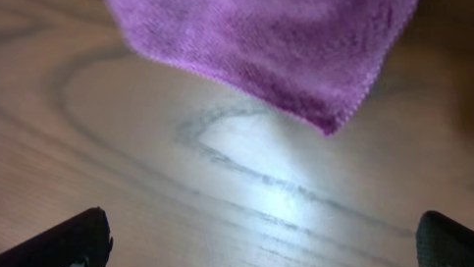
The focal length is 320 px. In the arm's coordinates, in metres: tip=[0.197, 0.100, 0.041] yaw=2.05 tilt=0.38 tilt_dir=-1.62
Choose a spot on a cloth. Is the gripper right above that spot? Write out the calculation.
Cloth: at (276, 17)
Going straight down, the gripper lands at: (299, 166)
Gap right in the picture ≈ -0.009 m
Gap up in the picture ≈ 0.065 m
Picture right, in the arm's axes = (cos(yaw), sin(yaw)) = (cos(2.05), sin(2.05)) = (-0.461, 0.887)
Picture up, in the arm's axes = (-sin(yaw), cos(yaw)) = (-0.887, -0.461)
Move = gap right × picture right + gap up × picture up = -0.009 × (-0.461, 0.887) + 0.065 × (-0.887, -0.461) = (-0.054, -0.038) m
Goal = tip + move = (0.197, 0.100) + (-0.054, -0.038) = (0.143, 0.062) m
Length of the move = √((-0.054)² + (-0.038)²) = 0.066 m
Lined up (within 0.02 m)? 0.066 ≥ 0.02, so no
